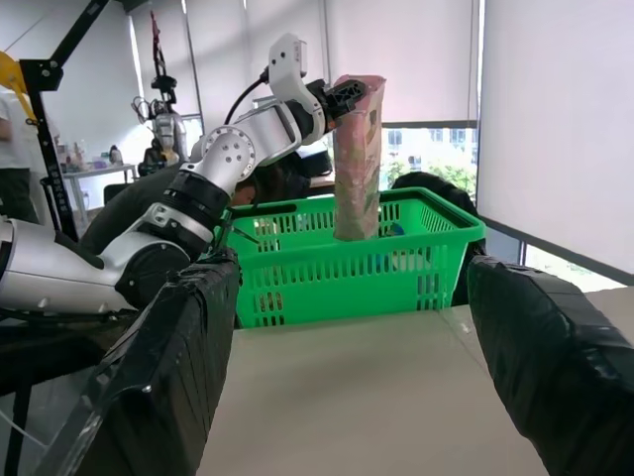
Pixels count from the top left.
Operator: Can you tell how far the green basket @ <347, 260> is from the camera? Roughly is fine. Use a full sentence.
Robot: From the viewpoint of this photo, the green basket @ <347, 260> is 58 cm away.
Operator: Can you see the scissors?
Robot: No.
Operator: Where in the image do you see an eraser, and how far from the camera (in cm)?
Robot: No eraser in view, so I can't say.
Operator: In terms of distance to the camera, which is greater: the pinkish packet @ <357, 169> or the surface at <304, 217>? Use a full sentence.
Robot: Given the pinkish packet @ <357, 169> and the surface at <304, 217>, the farther one from the lens is the surface at <304, 217>.
